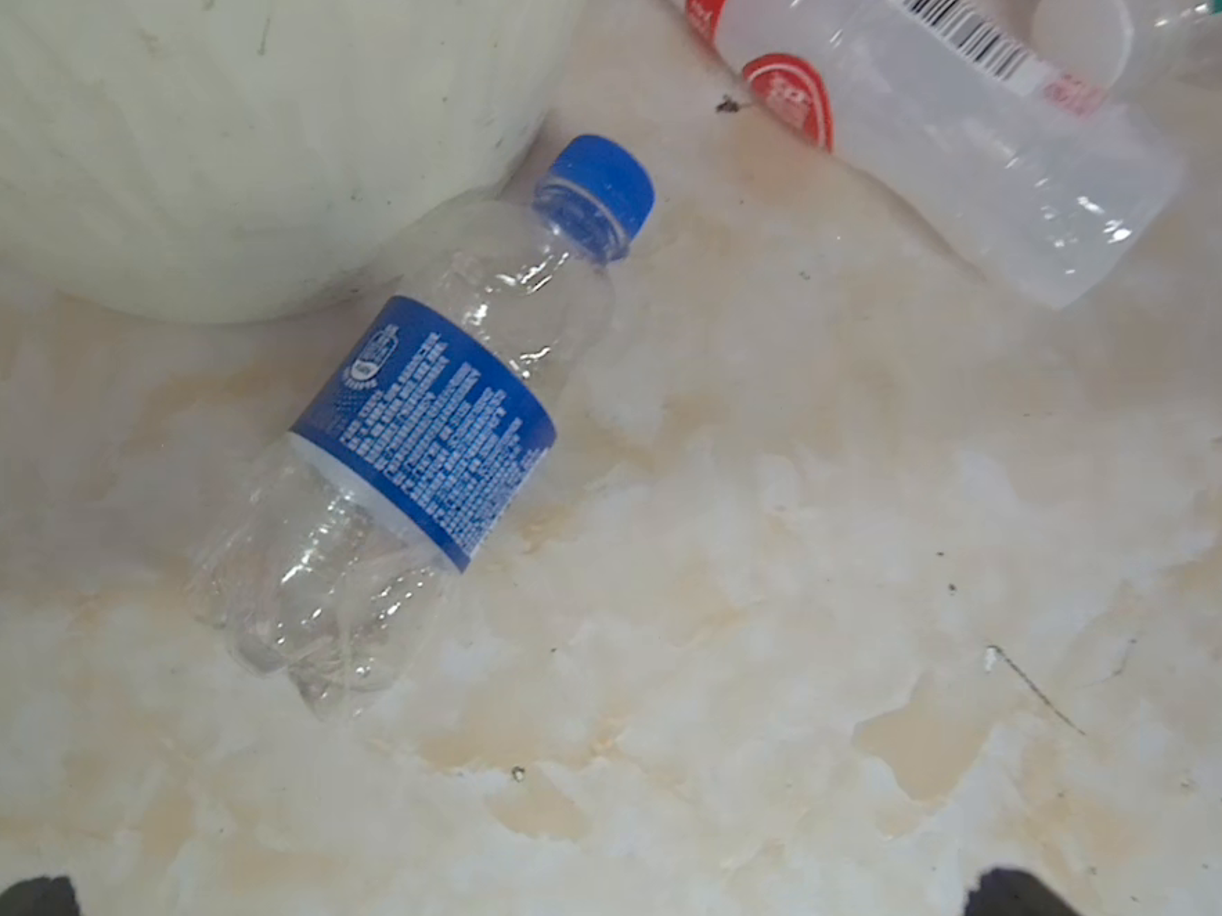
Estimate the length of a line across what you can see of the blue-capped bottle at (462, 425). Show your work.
Real span: about 5.2 cm
Endpoints: (350, 351), (530, 469)
Span in the image = sqrt((530 - 350)^2 + (469 - 351)^2) = 215 px
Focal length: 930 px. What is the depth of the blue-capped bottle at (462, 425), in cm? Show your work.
Distance = focal length * real span / span in the image = 930 * 5.2 / 215 = 22.5 cm
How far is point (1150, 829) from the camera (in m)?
0.267
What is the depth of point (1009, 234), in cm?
25.7
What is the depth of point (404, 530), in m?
0.215
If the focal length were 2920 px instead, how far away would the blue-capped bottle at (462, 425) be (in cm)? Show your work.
Distance = focal length * real span / span in the image = 2920 * 5.2 / 215 = 70.6 cm
